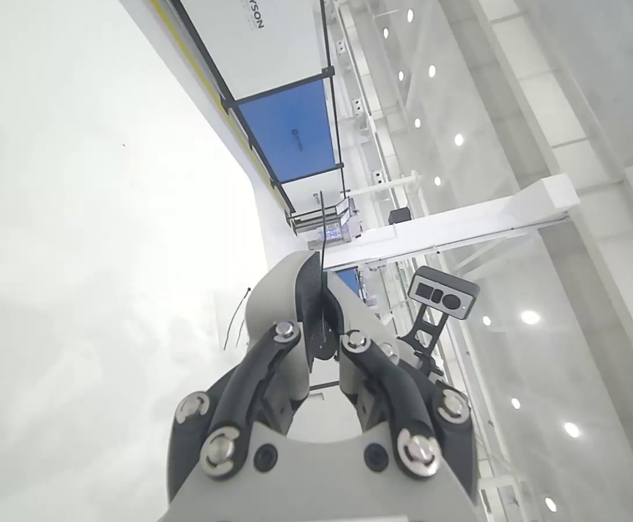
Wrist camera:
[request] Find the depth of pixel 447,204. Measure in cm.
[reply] approximately 442.7 cm
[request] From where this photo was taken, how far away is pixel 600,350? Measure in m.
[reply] approximately 2.492 m
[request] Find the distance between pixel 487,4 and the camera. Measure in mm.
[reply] approximately 3054 mm
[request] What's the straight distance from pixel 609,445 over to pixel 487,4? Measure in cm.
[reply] approximately 499.6 cm
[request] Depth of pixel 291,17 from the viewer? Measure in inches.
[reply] approximately 76.7 in
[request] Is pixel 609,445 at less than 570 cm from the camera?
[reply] yep
